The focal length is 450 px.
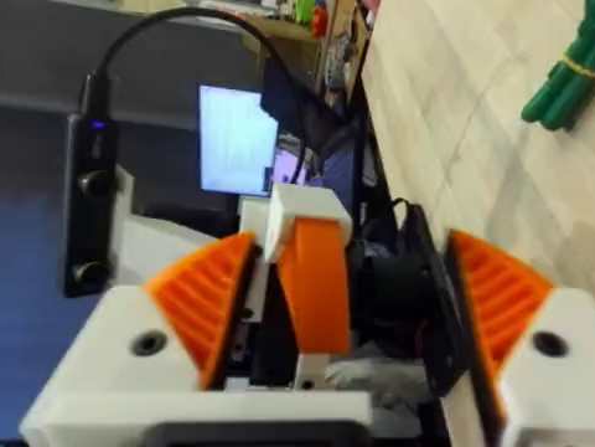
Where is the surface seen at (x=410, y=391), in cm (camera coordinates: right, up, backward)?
(34.2, -50.6, -134.5)

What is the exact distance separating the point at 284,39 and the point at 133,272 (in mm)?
1891

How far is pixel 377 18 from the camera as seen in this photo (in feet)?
2.422

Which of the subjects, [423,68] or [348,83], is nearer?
[423,68]

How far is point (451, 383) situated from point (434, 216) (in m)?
0.164

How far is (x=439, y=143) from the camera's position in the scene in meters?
0.458

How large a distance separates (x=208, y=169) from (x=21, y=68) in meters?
1.528

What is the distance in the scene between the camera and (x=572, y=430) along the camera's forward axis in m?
0.090

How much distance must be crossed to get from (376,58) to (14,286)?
2.098m

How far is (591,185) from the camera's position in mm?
246

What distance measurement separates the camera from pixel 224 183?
1.995m

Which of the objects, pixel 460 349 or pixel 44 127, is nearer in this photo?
pixel 460 349

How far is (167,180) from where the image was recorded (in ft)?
8.522

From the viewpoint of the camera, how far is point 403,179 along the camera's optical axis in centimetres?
55.2

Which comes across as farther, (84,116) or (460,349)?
(460,349)

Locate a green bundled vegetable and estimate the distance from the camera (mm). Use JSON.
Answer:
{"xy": [589, 56], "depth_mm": 235}

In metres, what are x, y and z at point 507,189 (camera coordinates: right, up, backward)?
(0.159, 0.026, -0.330)

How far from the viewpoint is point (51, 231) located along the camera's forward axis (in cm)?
236.0
